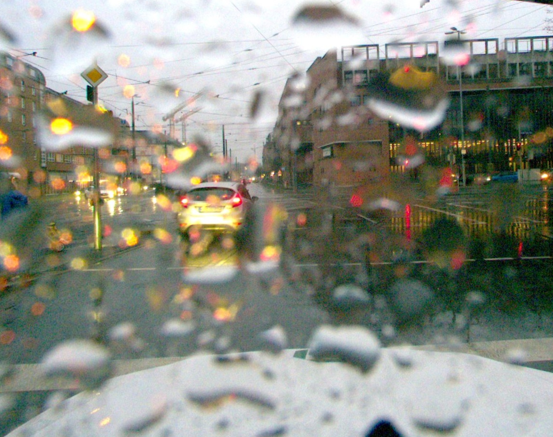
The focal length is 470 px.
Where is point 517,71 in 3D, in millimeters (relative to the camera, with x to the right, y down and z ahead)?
(34266, -20475, 61140)

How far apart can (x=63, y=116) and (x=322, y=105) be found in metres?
64.9

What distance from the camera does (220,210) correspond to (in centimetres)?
1113

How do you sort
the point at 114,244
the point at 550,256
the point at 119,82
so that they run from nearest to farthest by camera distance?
the point at 550,256 → the point at 119,82 → the point at 114,244

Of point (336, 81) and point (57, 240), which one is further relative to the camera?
point (336, 81)

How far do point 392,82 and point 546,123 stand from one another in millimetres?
21720

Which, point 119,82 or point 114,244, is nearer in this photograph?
point 119,82

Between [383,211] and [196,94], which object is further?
[383,211]

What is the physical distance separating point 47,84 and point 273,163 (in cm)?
6914

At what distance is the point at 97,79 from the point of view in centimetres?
1084

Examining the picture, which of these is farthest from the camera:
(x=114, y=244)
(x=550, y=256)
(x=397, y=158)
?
(x=397, y=158)

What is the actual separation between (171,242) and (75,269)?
2.96 meters

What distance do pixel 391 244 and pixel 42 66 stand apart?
847 cm

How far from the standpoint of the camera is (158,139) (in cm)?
1141

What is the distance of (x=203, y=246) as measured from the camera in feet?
36.4

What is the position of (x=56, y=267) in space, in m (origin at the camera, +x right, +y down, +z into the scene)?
(-3.69, 0.78, 8.53)

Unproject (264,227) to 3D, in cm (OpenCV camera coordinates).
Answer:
(-22, 17, 1123)

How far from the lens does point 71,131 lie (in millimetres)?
10897

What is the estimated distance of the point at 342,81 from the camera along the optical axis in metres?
65.7

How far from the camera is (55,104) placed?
10691 mm

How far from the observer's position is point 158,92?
11.0 meters

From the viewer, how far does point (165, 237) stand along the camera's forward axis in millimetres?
12583

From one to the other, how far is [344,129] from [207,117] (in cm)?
5605
